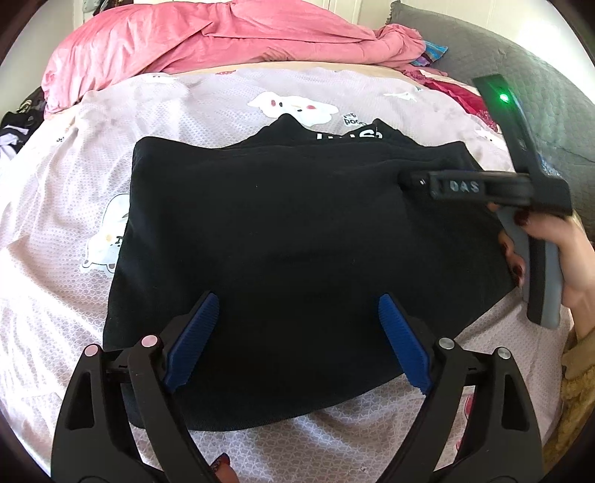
Query: Of the surface at (472,317) and the surface at (269,59), which has the smaller depth? Reply in plain English.
Result: The closer one is the surface at (472,317).
Query: Judging from the image, how far is the surface at (439,301) from the surface at (243,114) in m? Reply in plain English.
Result: Around 0.305 m.
Query: depth from camera for the surface at (175,108)
I need it in m. Reply in plain English.
Result: Looks like 0.244 m.
Query: Based on this photo, what's the distance between the surface at (379,90) and the surface at (472,317) in m? Reply in plain English.
Result: Around 0.518 m.
Query: At what distance from the camera does the surface at (357,337) appear in m? Reply in plain English.
Result: That's 0.110 m.
Query: How far is the surface at (439,301) from me, looking through this camera in m? Reply in plain English.
Result: Estimated at 0.126 m.
Query: Is the surface at (243,114) further away from the camera than the surface at (379,90)? Write 1 for yes and 0 for no.
Result: 0
